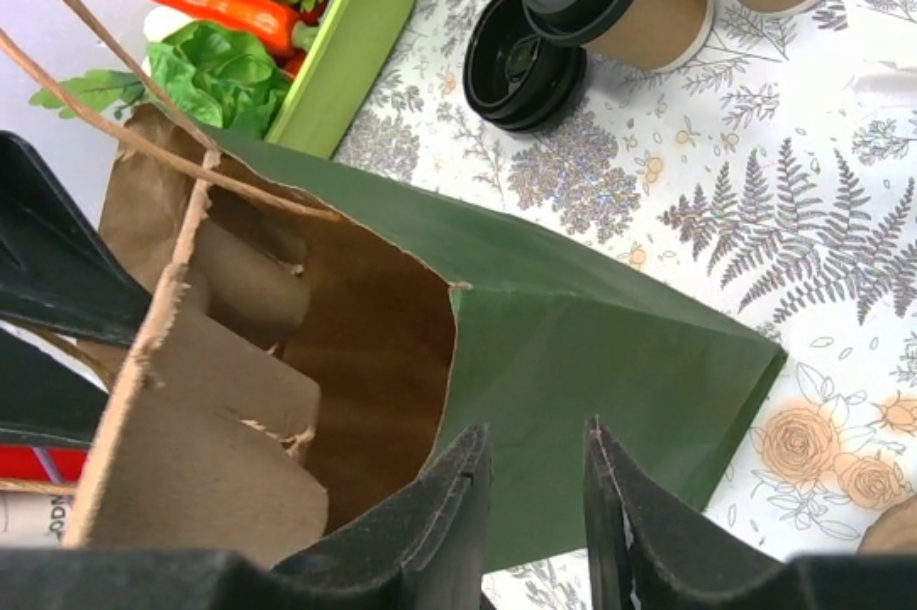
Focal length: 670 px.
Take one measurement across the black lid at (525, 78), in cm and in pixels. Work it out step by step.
Real span ≈ 9.1 cm
Edges: (475, 28), (564, 116)
Span in pixels = √((564 - 475)² + (116 - 28)²) = 125 px
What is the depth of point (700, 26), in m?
0.399
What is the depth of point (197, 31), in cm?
53.3
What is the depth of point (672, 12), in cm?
37.2
